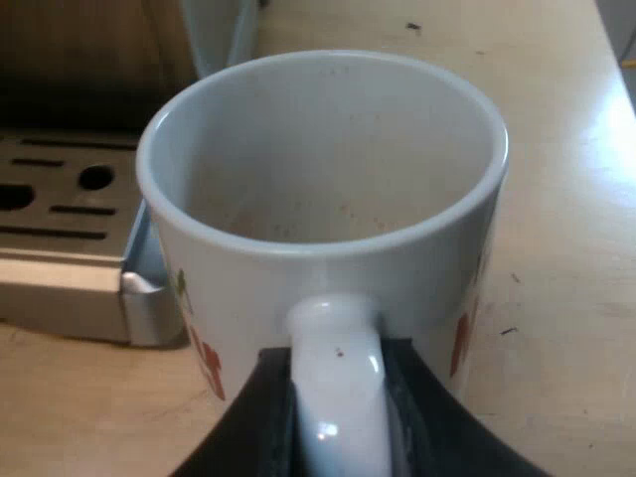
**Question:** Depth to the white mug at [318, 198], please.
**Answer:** About 18.4 centimetres.

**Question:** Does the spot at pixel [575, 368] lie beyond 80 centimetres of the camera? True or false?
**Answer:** False.

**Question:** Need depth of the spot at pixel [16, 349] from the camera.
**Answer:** About 32.8 centimetres.

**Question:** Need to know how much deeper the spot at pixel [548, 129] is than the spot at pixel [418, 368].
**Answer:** About 33.8 centimetres.

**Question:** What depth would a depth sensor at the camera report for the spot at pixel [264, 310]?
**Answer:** About 12.0 centimetres.

